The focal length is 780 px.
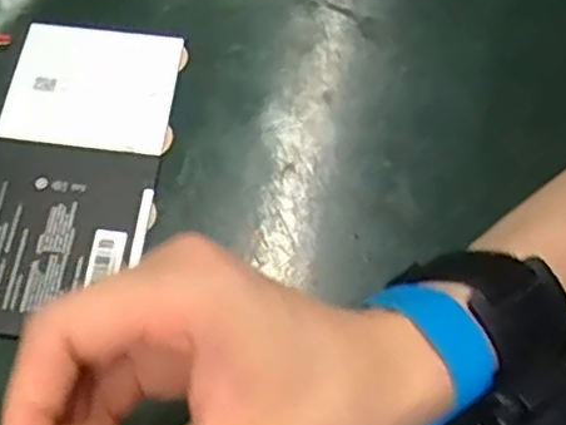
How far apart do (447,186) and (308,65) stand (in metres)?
0.097

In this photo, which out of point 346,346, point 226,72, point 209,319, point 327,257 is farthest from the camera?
point 226,72

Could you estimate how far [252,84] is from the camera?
40.2 centimetres

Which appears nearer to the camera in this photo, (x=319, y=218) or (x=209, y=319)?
(x=209, y=319)

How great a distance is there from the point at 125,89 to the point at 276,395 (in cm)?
21.4

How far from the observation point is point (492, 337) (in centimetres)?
27.1

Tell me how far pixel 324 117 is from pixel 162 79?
8.6 centimetres

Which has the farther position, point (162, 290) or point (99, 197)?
point (99, 197)

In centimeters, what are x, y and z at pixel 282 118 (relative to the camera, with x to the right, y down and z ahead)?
(0.0, -4.7, 39.0)

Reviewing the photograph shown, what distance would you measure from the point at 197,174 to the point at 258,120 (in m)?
0.042

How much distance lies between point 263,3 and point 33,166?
156mm

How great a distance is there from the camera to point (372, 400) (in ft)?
0.823

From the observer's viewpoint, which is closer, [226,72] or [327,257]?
[327,257]

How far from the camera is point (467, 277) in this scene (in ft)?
0.942

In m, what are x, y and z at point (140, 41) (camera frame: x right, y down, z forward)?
(-0.076, -0.091, 0.410)

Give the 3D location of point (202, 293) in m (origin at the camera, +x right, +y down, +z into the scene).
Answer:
(-0.024, 0.024, 0.231)

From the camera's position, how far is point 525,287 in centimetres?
28.2

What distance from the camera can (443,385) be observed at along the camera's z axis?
261 millimetres

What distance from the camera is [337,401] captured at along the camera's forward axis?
245 millimetres

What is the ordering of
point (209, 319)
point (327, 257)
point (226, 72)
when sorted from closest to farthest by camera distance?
point (209, 319), point (327, 257), point (226, 72)

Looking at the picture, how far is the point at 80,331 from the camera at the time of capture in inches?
8.85

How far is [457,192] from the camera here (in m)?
0.377
